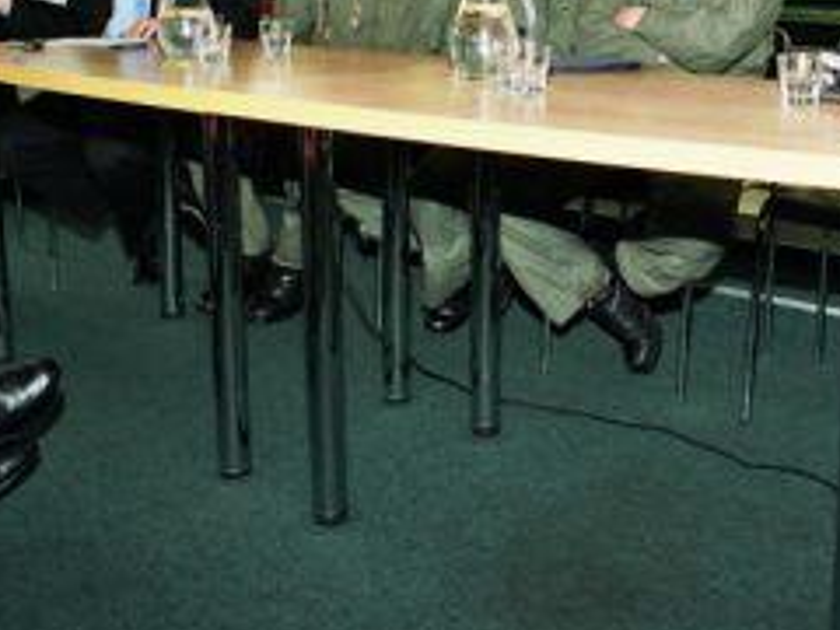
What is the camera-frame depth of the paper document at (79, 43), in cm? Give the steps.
Edge pixels: (24, 43), (148, 42)
True size across the view ≈ 24.8 cm
Size in the image = √((148 - 24)² + (43 - 42)²) = 124 px
Focal length ≈ 1160 px
Distance = focal length × true size / size in the image = 1160 × 24.8 / 124 = 232.0 cm
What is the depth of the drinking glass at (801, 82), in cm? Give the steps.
Edge pixels: (800, 50), (800, 106)
True size across the view ≈ 6.7 cm
Size in the image = 106 - 50 = 56 px
Distance = focal length × true size / size in the image = 1160 × 6.7 / 56 = 138.8 cm
